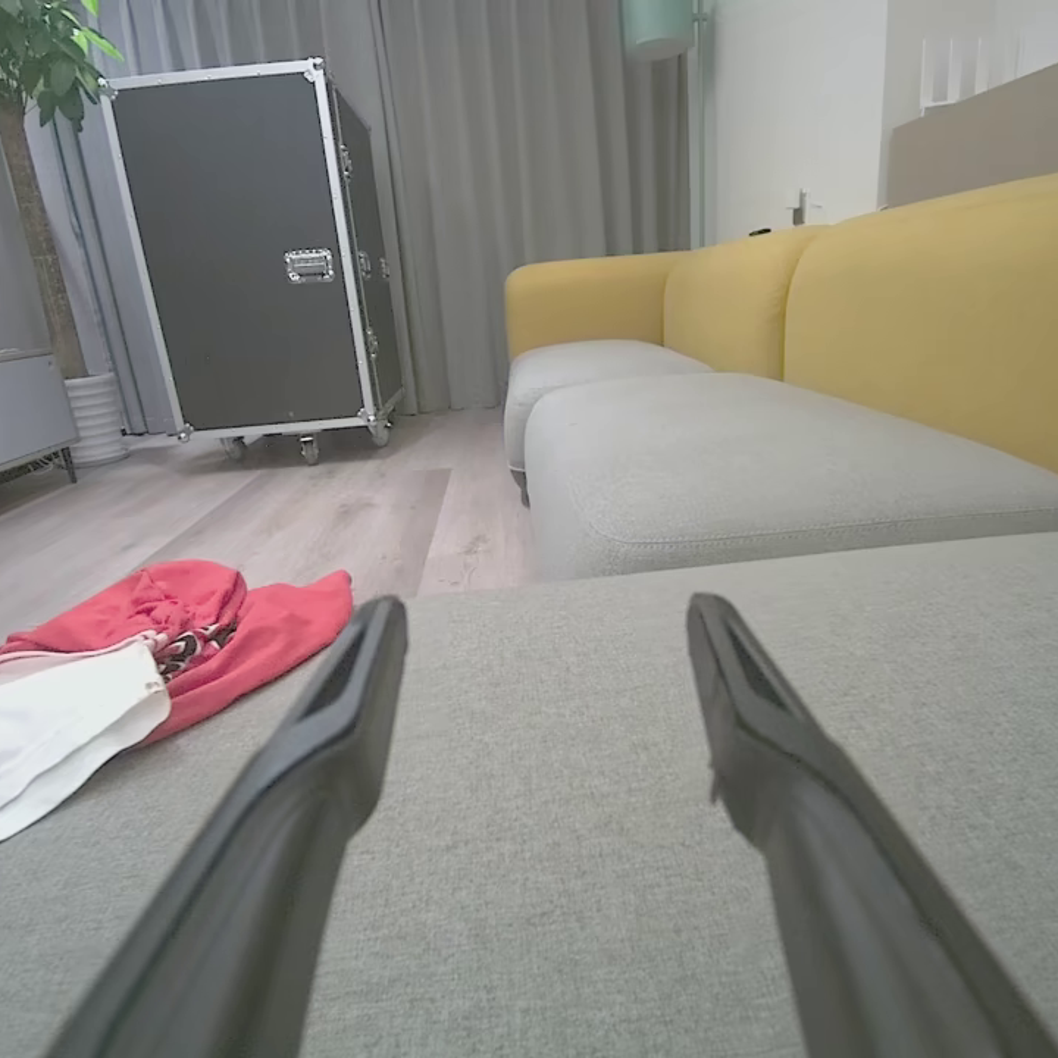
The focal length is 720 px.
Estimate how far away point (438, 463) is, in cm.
256.0
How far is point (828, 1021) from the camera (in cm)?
6.4
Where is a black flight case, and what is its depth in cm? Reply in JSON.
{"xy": [247, 250], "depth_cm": 243.4}
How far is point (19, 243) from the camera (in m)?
2.940
